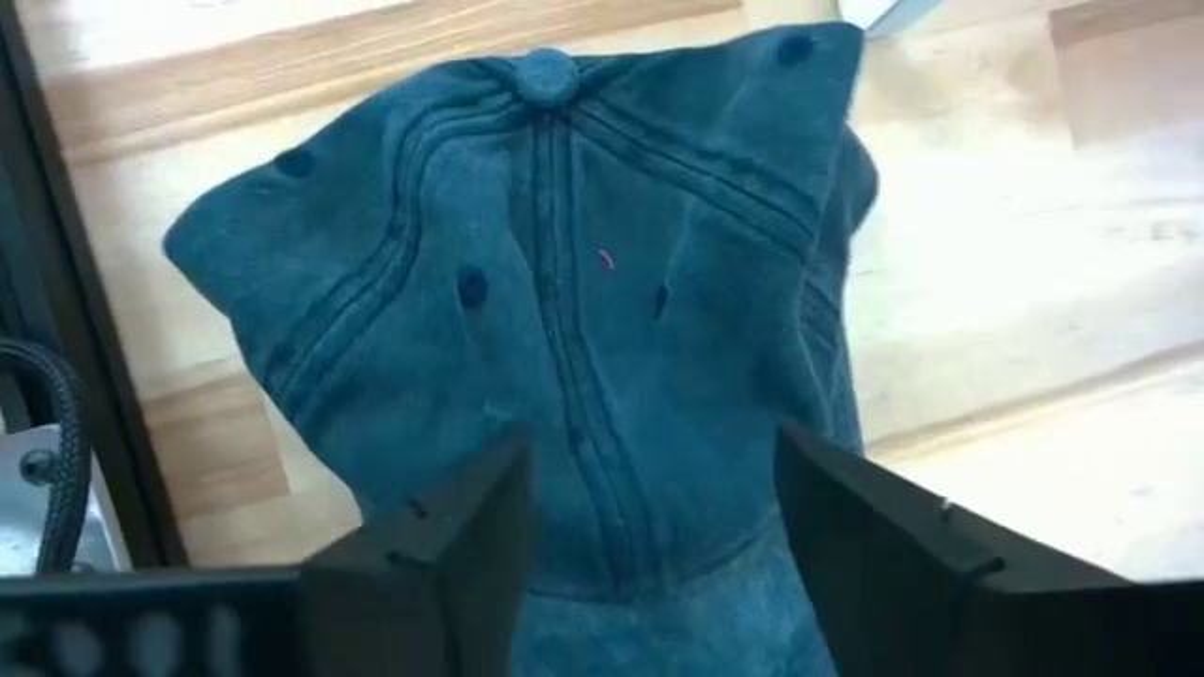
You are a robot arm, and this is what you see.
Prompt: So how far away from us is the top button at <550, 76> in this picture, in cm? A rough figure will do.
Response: The range from the camera to the top button at <550, 76> is 17 centimetres.

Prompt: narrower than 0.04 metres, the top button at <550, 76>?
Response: Yes.

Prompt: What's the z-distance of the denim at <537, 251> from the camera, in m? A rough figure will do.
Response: From where the picture was taken, the denim at <537, 251> is about 0.16 metres away.

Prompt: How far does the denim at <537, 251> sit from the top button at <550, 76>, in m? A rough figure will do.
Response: The Euclidean distance from the top button at <550, 76> to the denim at <537, 251> measures 0.05 metres.

